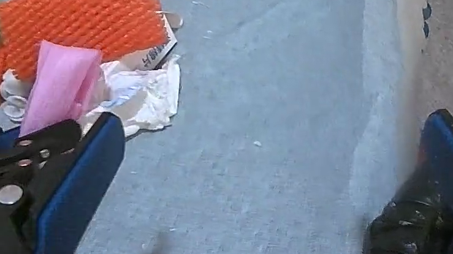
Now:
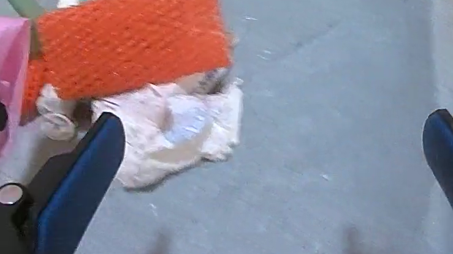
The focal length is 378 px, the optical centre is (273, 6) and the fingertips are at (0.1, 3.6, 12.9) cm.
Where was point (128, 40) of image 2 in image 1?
[74, 22]
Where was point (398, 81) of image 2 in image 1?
[333, 54]
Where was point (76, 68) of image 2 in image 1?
[29, 51]
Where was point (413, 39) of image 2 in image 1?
[349, 13]
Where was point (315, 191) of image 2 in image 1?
[248, 157]
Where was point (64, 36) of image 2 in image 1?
[19, 21]
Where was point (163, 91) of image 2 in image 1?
[107, 68]
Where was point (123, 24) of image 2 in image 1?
[69, 8]
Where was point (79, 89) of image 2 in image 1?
[33, 69]
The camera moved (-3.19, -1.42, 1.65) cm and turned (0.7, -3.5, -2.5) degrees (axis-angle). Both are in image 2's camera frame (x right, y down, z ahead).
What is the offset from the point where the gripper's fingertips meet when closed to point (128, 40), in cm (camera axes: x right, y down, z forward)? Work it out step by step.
In image 1: (74, 22)
Lens distortion: too large to triangulate
Depth by eye ≈ 23.6 cm
Right of the camera ≈ -9.6 cm
Down from the camera ≈ 2.2 cm
From the fingertips = (right, down, depth) − fingertips = (-9.6, 2.2, 23.6) − (0.1, 3.6, 12.9) = (-9.7, -1.4, 10.7) cm
If I closed now, would that point be between the fingertips? no
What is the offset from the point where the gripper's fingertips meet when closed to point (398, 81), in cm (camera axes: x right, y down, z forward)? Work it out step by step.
In image 1: (333, 54)
Lens distortion: too large to triangulate
Depth by eye ≈ 26.3 cm
Right of the camera ≈ 9.2 cm
Down from the camera ≈ 5.5 cm
From the fingertips = (right, down, depth) − fingertips = (9.2, 5.5, 26.3) − (0.1, 3.6, 12.9) = (9.1, 1.9, 13.4) cm
If I closed now, would that point be between the fingertips? no
